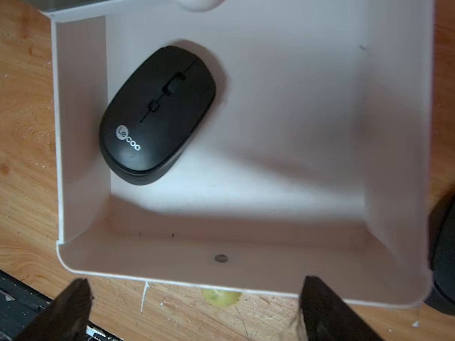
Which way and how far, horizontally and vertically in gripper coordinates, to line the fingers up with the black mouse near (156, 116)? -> The sideways and vertical offset from the gripper's axis to the black mouse near (156, 116) is 2.9 cm to the left and 3.2 cm up.
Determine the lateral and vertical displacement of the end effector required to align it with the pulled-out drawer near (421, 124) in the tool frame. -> You'd move 10.8 cm to the right and 4.3 cm up.
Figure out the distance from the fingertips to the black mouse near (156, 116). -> Estimated at 10.4 cm.
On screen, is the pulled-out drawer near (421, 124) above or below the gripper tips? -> In the picture, the pulled-out drawer near (421, 124) is above the gripper tips.
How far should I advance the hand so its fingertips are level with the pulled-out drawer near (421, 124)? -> 5.3 cm ahead.
